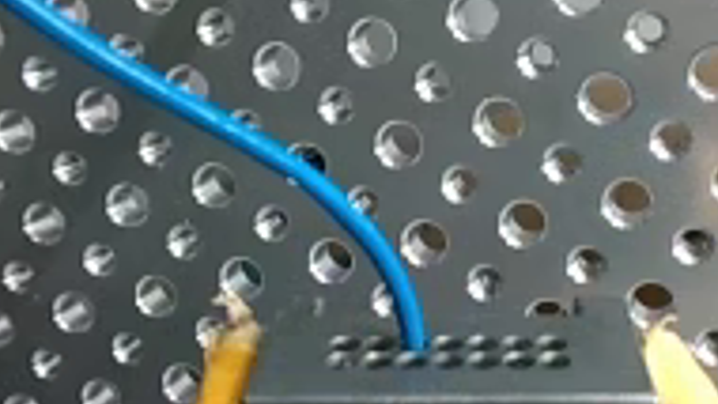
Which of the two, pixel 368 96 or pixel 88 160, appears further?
pixel 88 160

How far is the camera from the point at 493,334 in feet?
0.386

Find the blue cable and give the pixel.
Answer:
[92,54]

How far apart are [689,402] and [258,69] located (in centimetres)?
12.8

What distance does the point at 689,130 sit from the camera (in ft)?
0.663

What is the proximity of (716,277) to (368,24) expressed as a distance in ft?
0.263

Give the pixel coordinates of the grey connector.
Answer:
[447,390]

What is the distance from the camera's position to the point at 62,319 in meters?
0.249

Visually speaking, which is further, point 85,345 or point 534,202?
point 85,345

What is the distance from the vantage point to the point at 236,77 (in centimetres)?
22.5

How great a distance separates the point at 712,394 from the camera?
0.123 m

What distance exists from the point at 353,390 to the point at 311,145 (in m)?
0.118

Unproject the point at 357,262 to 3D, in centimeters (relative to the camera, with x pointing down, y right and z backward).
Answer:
(1.2, 0.0, -22.6)

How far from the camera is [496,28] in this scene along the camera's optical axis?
208 mm

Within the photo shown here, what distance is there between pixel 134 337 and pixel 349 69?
0.078 metres

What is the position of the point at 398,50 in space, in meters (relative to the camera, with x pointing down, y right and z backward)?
(-0.028, 0.007, -0.214)

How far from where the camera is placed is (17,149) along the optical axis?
0.242 meters

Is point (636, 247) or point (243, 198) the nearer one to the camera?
point (636, 247)

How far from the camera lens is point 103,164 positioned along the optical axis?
0.779 ft
